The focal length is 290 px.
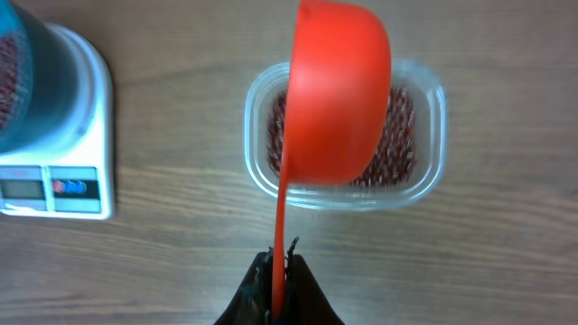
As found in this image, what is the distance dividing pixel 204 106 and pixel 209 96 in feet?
0.041

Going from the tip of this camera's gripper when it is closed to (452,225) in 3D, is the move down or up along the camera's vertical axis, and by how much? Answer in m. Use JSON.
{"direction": "down", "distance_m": 0.028}

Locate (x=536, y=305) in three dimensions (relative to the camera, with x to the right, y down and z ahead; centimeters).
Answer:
(23.3, 13.5, 27.2)

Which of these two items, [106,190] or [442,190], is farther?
[106,190]

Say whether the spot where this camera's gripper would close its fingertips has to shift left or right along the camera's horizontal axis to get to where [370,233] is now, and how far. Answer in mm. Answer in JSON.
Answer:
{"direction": "right", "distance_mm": 86}

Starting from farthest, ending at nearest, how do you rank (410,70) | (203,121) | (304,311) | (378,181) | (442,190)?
(203,121)
(442,190)
(378,181)
(410,70)
(304,311)

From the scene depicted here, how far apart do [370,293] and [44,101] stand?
0.362 m

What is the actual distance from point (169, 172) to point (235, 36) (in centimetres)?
16.8

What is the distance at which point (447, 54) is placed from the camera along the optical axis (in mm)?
281

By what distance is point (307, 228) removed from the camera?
12.13 inches

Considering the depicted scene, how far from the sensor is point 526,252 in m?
0.272

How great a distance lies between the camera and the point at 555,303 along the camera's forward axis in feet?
0.884

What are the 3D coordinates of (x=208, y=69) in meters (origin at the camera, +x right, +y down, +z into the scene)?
(-0.086, -0.101, 0.322)

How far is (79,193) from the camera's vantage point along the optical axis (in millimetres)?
333

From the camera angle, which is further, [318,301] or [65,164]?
[65,164]

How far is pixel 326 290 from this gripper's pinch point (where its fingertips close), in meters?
0.238

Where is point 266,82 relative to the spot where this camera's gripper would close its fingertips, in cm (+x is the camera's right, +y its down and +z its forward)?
(-1.6, -9.9, 14.4)

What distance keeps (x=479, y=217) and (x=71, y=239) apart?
18.04 inches

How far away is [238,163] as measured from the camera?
319mm

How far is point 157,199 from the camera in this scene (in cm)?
33.6

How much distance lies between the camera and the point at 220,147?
1.057 feet

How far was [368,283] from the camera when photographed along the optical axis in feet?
0.979

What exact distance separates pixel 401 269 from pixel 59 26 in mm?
453

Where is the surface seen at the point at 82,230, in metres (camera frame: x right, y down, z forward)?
(-0.249, 0.085, 0.355)

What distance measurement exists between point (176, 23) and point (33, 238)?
32.2 cm

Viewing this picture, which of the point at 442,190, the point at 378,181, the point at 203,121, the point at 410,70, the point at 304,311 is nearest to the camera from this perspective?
the point at 304,311

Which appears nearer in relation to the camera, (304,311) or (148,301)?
(304,311)
